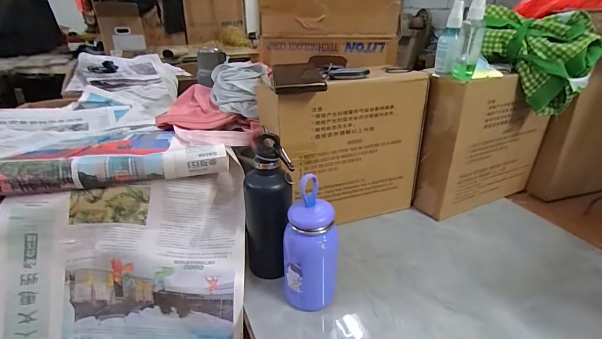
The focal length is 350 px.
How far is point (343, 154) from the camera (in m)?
0.601
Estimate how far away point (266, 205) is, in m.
0.456
